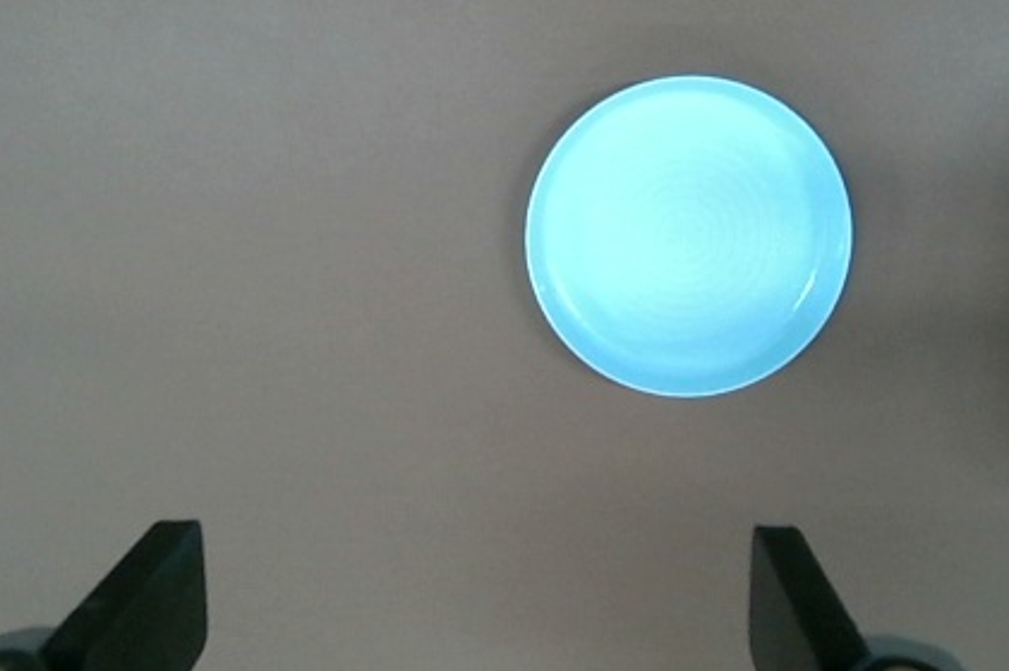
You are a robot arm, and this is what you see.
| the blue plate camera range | 538 millimetres |
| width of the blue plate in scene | 184 millimetres |
